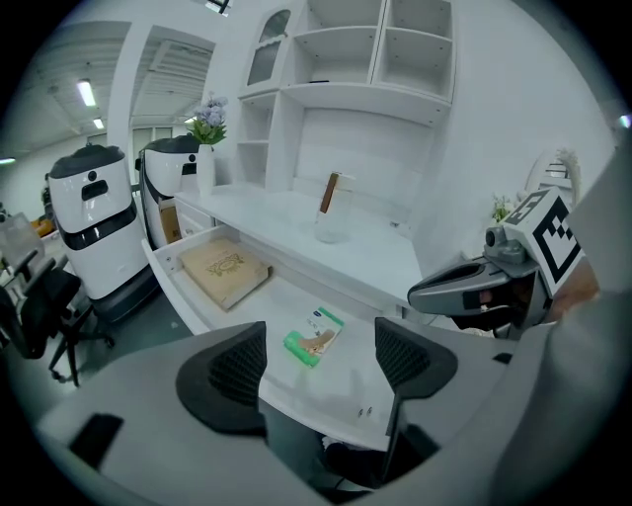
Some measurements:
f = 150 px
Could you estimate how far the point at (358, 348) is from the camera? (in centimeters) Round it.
27 cm

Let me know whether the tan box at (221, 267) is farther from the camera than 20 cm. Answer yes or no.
yes

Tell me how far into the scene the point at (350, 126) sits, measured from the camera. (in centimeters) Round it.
65 cm

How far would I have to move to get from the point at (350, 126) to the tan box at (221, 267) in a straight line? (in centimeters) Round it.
87 cm

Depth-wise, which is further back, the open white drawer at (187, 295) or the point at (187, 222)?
the point at (187, 222)

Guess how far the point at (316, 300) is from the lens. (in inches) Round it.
14 in

